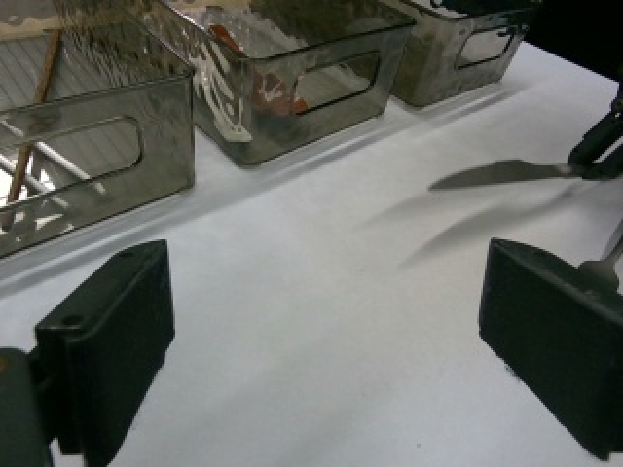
> How far is the knife @ [507, 174] from where the picture was taken? Give it in meters. Round it.
0.33
> Tell me if the surface at [398, 440] is farther away than the surface at [345, 86].
no
> Give the 3D distance separating the knife @ [507, 174] and the surface at [398, 440]. Give it in meters. Round it.
0.23
> Can you see whether the surface at [507, 440] or the surface at [520, 121] is farther from the camera?
surface at [520, 121]
> What distance is the surface at [357, 323] from the camera at? Give it in meters. Round it.
0.21
> I'd like the distance from the camera to the surface at [505, 374]. Give it in meters. Round it.
0.21
> What depth would a depth sensor at the camera report for the surface at [232, 294]? Give it in meters. Round it.
0.21
